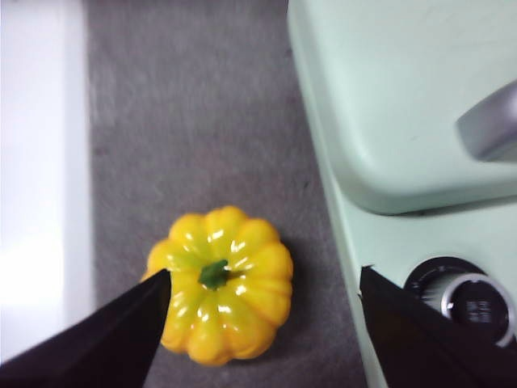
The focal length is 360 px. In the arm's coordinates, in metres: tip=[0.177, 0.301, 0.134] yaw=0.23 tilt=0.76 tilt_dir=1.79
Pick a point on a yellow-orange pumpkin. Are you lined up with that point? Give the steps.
Yellow-orange pumpkin: pixel (222, 283)
Spot straight below the gripper: (264, 298)
Offset right in the picture ~ -0.021 m
Offset up in the picture ~ 0.007 m
Picture right, in the arm's axes = (cos(yaw), sin(yaw)) = (cos(0.23), sin(0.23)) = (0.974, 0.228)
Picture up, in the arm's axes = (-sin(yaw), cos(yaw)) = (-0.228, 0.974)
Move = offset right * picture right + offset up * picture up = -0.021 * (0.974, 0.228) + 0.007 * (-0.228, 0.974) = (-0.022, 0.002) m
New position = tip + move = (0.177, 0.301) + (-0.022, 0.002) = (0.155, 0.303) m
Length of the move = sqrt((-0.022)**2 + 0.002**2) = 0.022 m
Lined up (within 0.02 m)? 0.022 >= 0.02, so no
